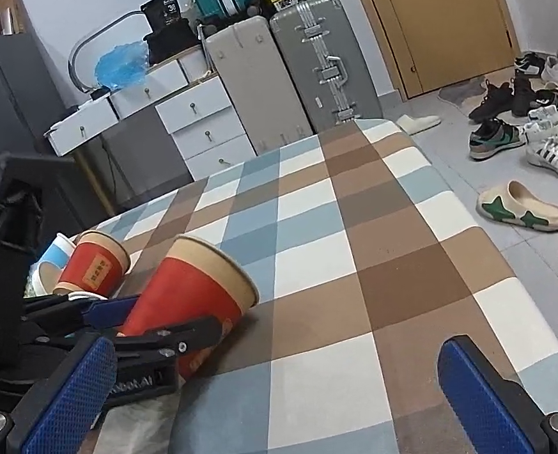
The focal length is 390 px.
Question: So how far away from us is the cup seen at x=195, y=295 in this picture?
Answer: 23.6 centimeters.

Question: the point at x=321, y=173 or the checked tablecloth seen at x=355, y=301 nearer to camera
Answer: The checked tablecloth seen at x=355, y=301.

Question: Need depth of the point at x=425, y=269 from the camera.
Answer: 25.3 centimeters.

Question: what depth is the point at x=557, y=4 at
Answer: 151.3 centimeters.

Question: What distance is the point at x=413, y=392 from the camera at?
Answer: 17.7 centimeters.

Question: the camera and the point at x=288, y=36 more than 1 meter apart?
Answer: Yes.

